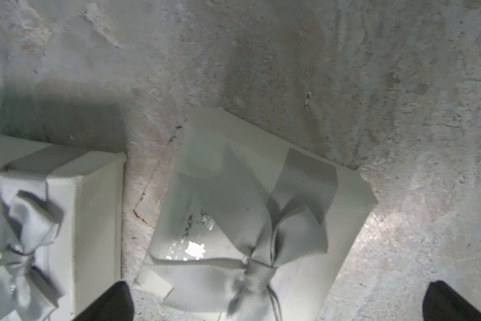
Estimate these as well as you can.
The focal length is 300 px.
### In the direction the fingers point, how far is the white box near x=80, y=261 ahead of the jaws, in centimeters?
2.5 cm ahead.

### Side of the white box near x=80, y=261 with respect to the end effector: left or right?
For the white box near x=80, y=261, it's left.

